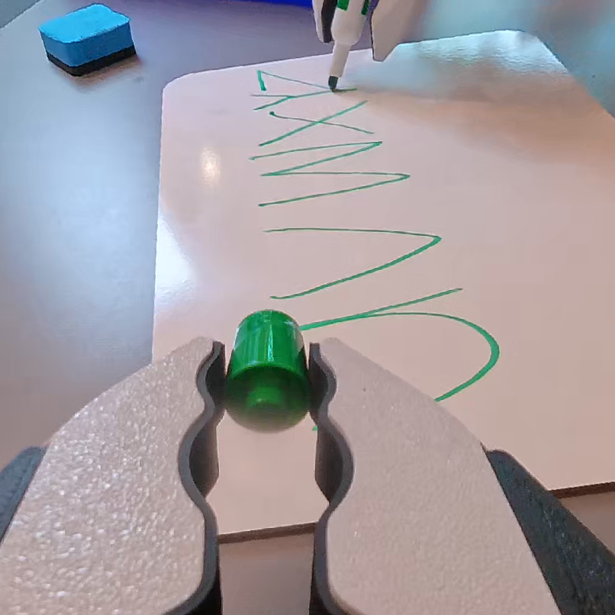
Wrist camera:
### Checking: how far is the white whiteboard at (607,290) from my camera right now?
0.241 metres

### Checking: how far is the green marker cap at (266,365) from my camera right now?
0.120 metres

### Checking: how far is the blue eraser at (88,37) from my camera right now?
0.417 metres

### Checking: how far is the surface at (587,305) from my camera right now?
0.236 metres

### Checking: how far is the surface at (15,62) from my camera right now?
0.449 metres

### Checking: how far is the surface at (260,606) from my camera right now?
0.156 metres

